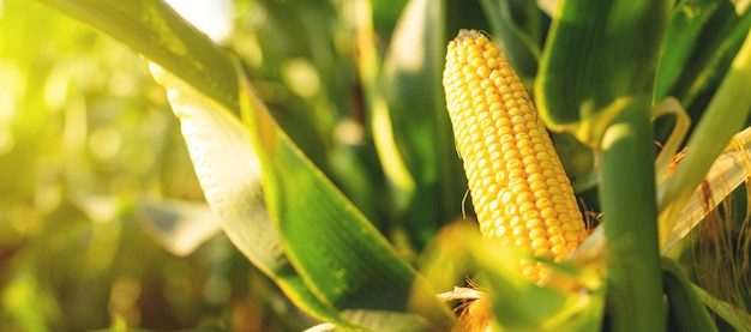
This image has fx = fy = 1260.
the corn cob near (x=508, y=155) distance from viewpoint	69.0 cm
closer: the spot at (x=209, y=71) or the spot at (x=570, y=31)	The spot at (x=570, y=31)
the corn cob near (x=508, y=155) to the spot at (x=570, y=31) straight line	8.3 cm
